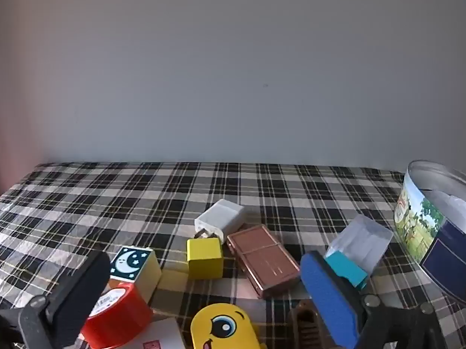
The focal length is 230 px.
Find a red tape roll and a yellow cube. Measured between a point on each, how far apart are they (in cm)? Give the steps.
Red tape roll: pixel (120, 314), depth ≈ 11.6 cm
Yellow cube: pixel (204, 253), depth ≈ 18.4 cm
Gap across the image ≈ 5.5 cm
Depth gap = 18.4 - 11.6 = 6.8 cm
Total distance = √(gap across the image² + depth gap²) = √(5.5² + 6.8²) = 8.7 cm
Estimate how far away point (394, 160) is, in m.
0.35
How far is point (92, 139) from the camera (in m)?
0.42
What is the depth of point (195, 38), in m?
0.31
